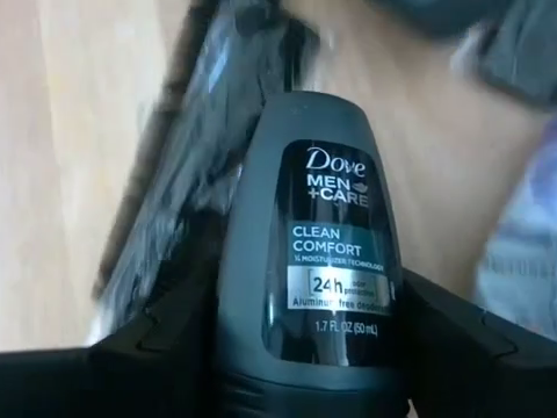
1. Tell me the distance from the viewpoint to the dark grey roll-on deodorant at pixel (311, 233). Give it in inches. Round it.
3 inches.
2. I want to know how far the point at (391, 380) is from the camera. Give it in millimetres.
73 millimetres.
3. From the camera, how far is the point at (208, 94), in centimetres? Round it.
11 centimetres.
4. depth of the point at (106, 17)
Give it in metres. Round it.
0.12 metres.
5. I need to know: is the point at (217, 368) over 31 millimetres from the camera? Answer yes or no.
Yes.
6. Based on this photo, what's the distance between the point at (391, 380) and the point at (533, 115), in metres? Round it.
0.08 metres.
